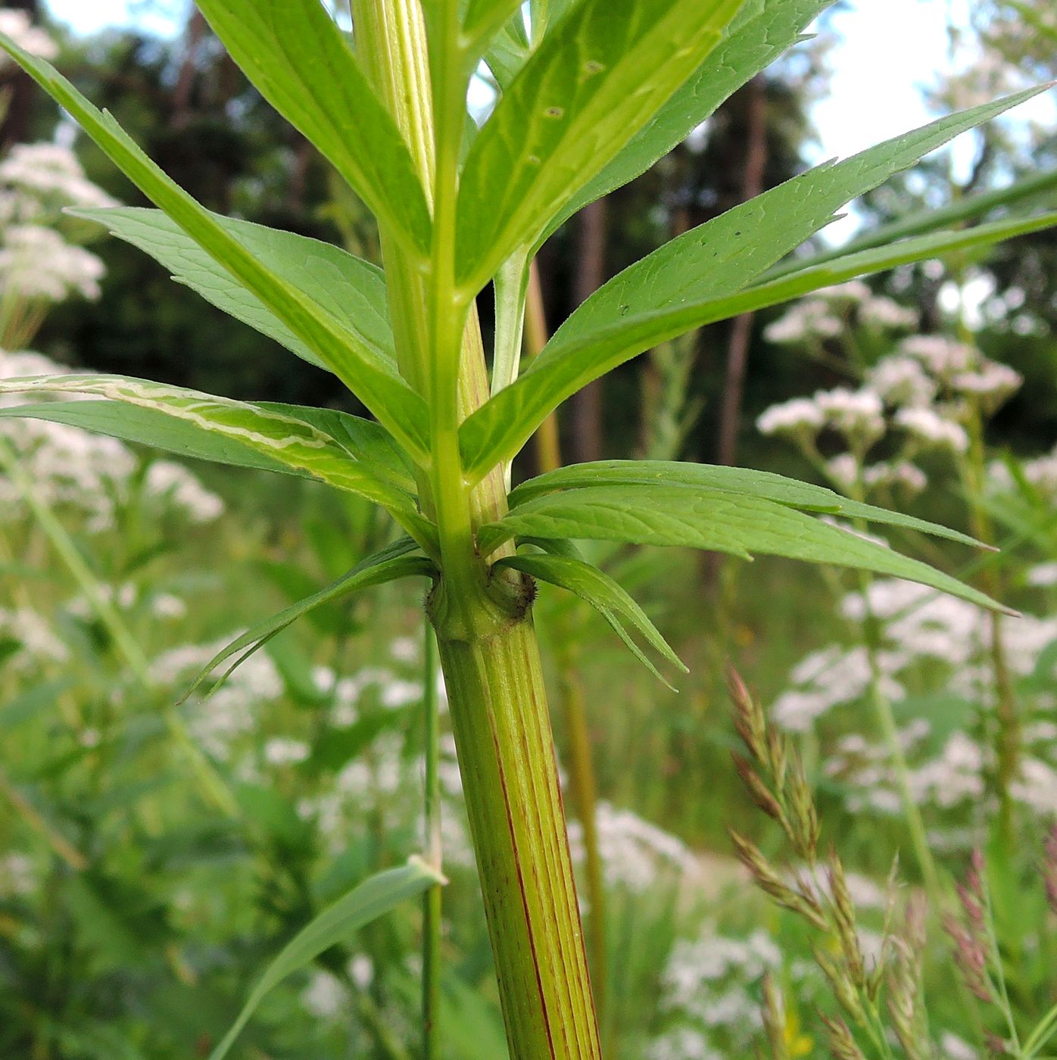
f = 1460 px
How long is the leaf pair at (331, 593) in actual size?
Around 31 millimeters

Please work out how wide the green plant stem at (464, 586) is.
Around 8 millimeters

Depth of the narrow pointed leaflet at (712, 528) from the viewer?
Around 151 millimeters

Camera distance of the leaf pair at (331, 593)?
Around 155 millimeters

